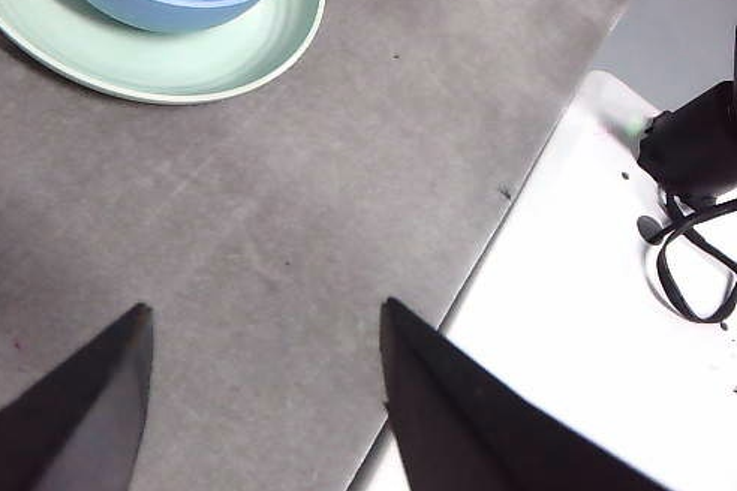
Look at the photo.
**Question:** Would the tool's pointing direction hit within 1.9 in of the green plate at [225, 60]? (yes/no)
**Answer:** yes

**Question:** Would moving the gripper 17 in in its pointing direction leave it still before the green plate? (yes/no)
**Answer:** no

